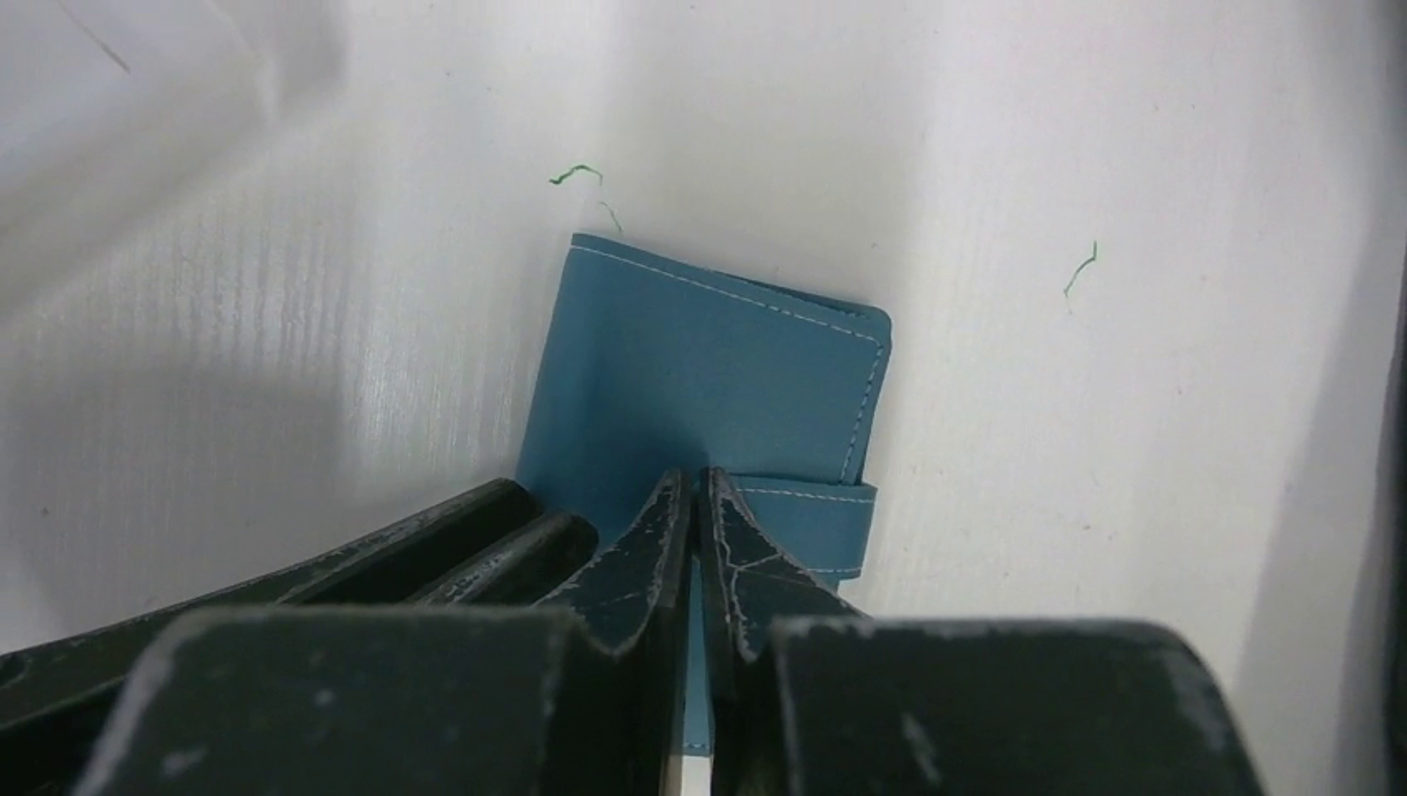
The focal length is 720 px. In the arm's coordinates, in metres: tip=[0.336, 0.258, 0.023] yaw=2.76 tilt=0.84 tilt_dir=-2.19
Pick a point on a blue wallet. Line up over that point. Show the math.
Blue wallet: pixel (715, 368)
Where the gripper would land: (673, 467)
Offset right in the image ≈ 0.008 m
Offset up in the image ≈ 0.024 m
Image right, in the arm's axes = (cos(yaw), sin(yaw)) = (cos(2.76), sin(2.76)) = (-0.928, 0.372)
Image up, in the arm's axes = (-sin(yaw), cos(yaw)) = (-0.372, -0.928)
Move = offset right · image right + offset up · image up = 0.008 · (-0.928, 0.372) + 0.024 · (-0.372, -0.928) = (-0.016, -0.019) m
Goal = tip + move = (0.336, 0.258) + (-0.016, -0.019) = (0.320, 0.239) m
Distance to move = √((-0.016)² + (-0.019)²) = 0.025 m
Lined up before the move (within 0.02 m)? 0.025 ≥ 0.02, so no
